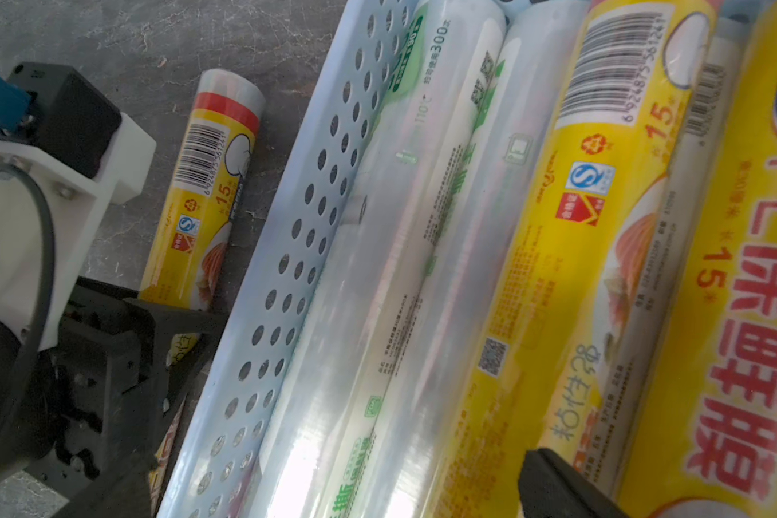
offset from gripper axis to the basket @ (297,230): Left 1 inch; up 1 inch
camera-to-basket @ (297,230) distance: 7 inches
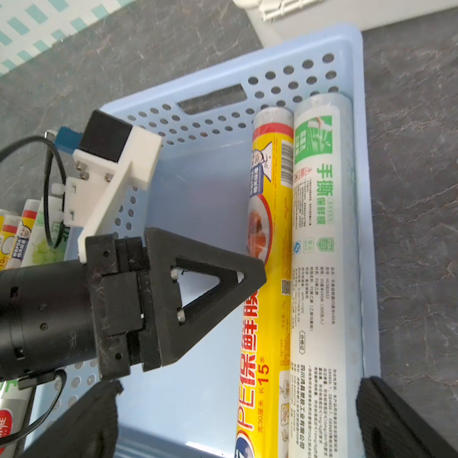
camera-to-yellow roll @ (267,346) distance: 8 inches
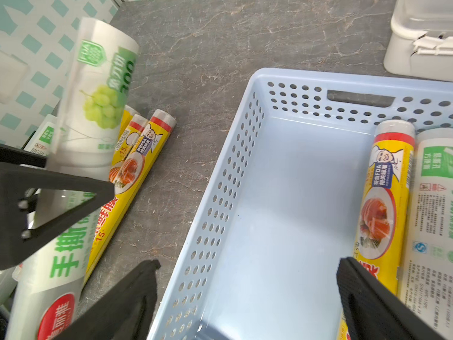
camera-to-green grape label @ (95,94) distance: 6 inches
